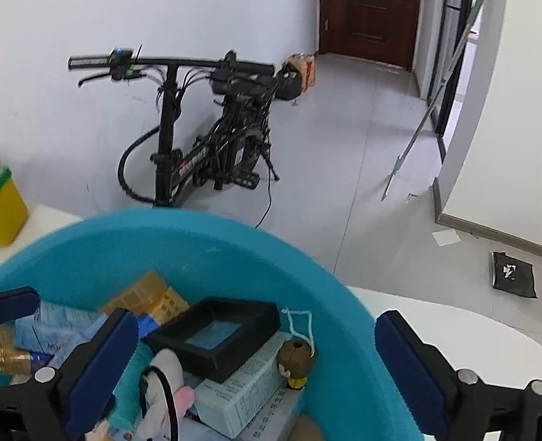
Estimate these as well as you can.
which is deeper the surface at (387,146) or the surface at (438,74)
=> the surface at (438,74)
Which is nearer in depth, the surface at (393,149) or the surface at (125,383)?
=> the surface at (125,383)
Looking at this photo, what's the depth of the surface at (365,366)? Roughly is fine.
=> 143 mm
